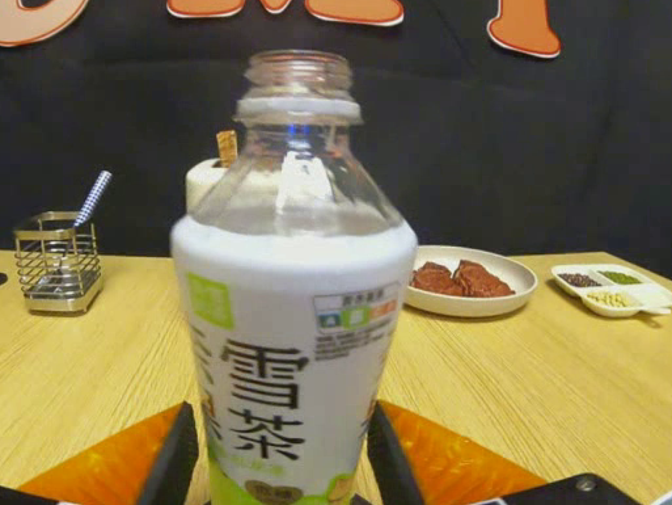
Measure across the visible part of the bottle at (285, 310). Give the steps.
True size ≈ 5.0 cm
Edge pixels: (178, 284), (392, 336)
Size in the image = √((392 - 178)² + (336 - 284)²) = 220 px
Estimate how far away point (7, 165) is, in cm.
56.5
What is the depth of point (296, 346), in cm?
8.5
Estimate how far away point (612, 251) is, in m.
0.639
